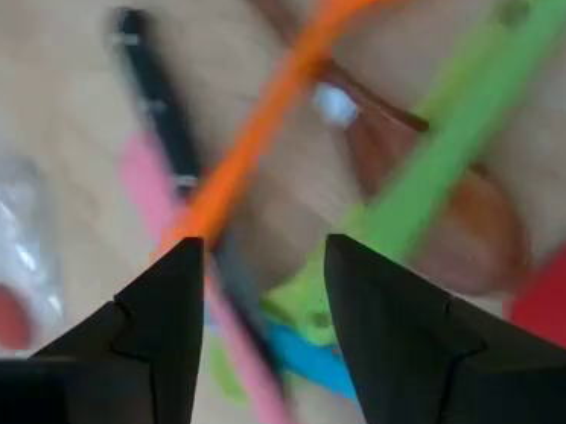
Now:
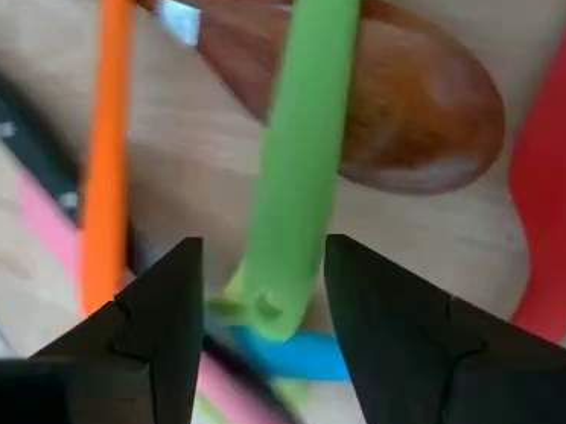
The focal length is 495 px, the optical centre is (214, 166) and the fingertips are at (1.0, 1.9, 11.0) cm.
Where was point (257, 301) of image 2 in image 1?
[315, 315]
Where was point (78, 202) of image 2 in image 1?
[195, 186]
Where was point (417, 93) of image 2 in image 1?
[478, 227]
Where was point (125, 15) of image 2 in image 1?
[299, 84]
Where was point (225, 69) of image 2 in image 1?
[357, 153]
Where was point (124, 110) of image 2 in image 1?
[266, 144]
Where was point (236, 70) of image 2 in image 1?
[363, 158]
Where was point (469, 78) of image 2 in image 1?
[511, 234]
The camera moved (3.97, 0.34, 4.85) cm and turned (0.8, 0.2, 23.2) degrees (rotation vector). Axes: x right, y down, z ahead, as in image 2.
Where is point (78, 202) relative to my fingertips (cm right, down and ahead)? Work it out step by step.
Same point in image 1: (195, 186)
Lens distortion: small
Without the rotation = (195, 186) rotated by (-0.8, -0.2, -23.2) degrees = (204, 199)
Shift in x = 204 − 78 = 126 px
Pixels from centre = 204 − 214 = -10 px
Depth = (focal length × move right − pixels from centre × move ahead) / shift = (495 × 3.97 − (-10) × 4.85) / 126 = (1965.15 − (-48.5)) / 126 = 2013.65 / 126 = 16.0 cm
Right of the camera = (x − centre x) × depth / focal length = (78 − 214) × 16.0 / 495 = -4.4 cm
Down from the camera = (y − centre y) × depth / focal length = (202 − 166) × 16.0 / 495 = 1.2 cm
Offset = (right, down, depth) − fingertips = (-4.4, 1.2, 16.0) − (1.0, 1.9, 11.0) = (-5.4, -0.7, 5.0) cm
Between the fingers? no
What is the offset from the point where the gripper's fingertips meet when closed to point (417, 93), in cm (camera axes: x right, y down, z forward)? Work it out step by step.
Same point in image 1: (478, 227)
Lens distortion: small
Without the rotation = (478, 227) rotated by (-0.8, -0.2, -23.2) degrees = (480, 125)
Shift in x = 480 − 417 = 63 px
Pixels from centre = 480 − 214 = 266 px
Depth = (focal length × move right − pixels from centre × move ahead) / shift = (495 × 3.97 − 266 × 4.85) / 63 = (1965.15 − 1290.1) / 63 = 675.05 / 63 = 10.7 cm
Right of the camera = (x − centre x) × depth / focal length = (417 − 214) × 10.7 / 495 = 4.4 cm
Down from the camera = (y − centre y) × depth / focal length = (93 − 166) × 10.7 / 495 = -1.6 cm
Offset = (right, down, depth) − fingertips = (4.4, -1.6, 10.7) − (1.0, 1.9, 11.0) = (3.4, -3.5, -0.3) cm
Between the fingers? no
